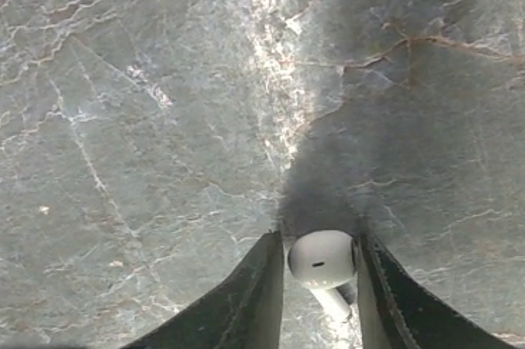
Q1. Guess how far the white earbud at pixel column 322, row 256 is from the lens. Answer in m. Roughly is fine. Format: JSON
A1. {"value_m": 0.15}

